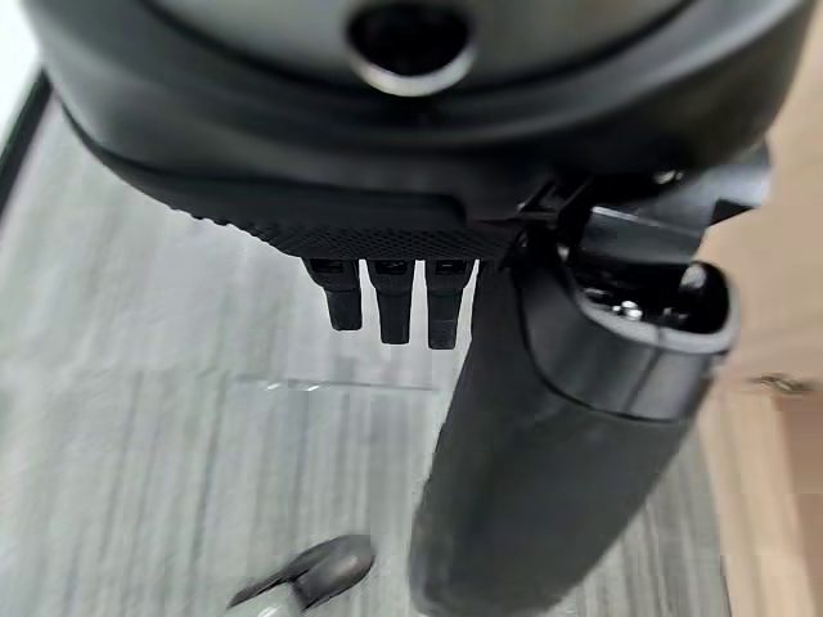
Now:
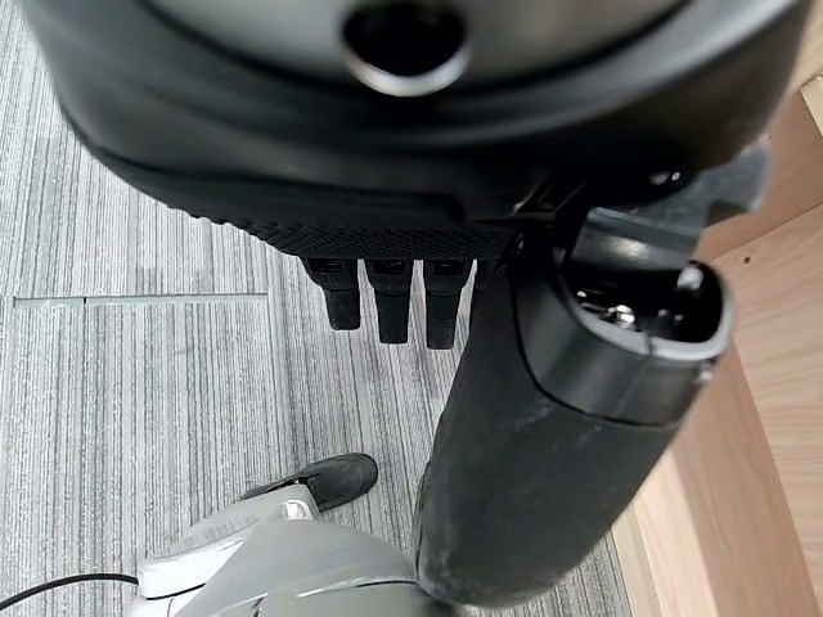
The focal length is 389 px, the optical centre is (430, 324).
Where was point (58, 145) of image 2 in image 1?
hidden
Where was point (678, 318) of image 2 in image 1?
on the gripper
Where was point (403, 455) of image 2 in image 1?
hidden
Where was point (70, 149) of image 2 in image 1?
hidden
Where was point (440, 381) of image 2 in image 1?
hidden
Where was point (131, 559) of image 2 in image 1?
out of view
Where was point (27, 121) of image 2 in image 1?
hidden
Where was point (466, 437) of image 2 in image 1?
on the gripper
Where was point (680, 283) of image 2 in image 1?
on the gripper
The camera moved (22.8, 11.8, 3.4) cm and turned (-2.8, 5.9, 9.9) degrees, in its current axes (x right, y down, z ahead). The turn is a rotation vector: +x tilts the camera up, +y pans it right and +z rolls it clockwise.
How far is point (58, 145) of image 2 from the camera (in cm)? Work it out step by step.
Match in image 1: hidden, so can't triangulate
Depth by eye ≈ 60.9 cm
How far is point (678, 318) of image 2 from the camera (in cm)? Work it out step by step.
Match in image 1: it moves with the camera, so can't triangulate
Depth by eye ≈ 6.2 cm
